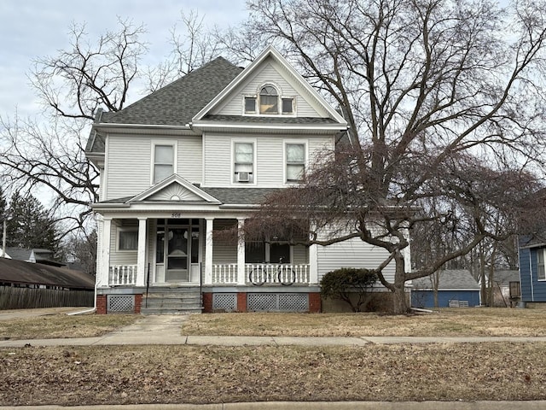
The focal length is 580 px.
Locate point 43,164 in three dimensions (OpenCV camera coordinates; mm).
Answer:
(-12838, -2263, 32500)

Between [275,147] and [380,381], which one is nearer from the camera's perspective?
[380,381]

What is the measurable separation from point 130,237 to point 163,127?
173 inches

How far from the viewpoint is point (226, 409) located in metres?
6.60

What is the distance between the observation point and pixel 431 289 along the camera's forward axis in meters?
53.3

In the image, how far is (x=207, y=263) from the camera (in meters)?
20.2

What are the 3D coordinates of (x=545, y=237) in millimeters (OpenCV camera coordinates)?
(8261, 995, 17641)

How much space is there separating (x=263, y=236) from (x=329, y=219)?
4.15m

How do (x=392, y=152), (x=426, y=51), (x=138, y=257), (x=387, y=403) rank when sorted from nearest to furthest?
(x=387, y=403) → (x=392, y=152) → (x=138, y=257) → (x=426, y=51)

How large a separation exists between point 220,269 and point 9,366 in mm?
12135

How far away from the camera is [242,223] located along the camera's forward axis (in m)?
19.1

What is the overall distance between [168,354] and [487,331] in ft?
22.7

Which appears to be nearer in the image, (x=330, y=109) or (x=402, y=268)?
(x=402, y=268)

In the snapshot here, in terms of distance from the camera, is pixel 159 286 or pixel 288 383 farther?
pixel 159 286

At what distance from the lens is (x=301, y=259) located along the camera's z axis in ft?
73.7

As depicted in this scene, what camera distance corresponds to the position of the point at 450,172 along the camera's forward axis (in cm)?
1502

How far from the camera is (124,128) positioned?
22.1 m

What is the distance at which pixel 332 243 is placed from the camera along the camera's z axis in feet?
56.6

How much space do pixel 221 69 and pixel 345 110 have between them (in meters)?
8.22

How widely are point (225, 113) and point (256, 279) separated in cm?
664

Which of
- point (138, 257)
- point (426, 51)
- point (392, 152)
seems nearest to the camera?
point (392, 152)

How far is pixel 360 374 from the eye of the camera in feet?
26.0

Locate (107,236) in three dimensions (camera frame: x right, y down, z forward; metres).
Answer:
(-5.71, 1.08, 20.12)
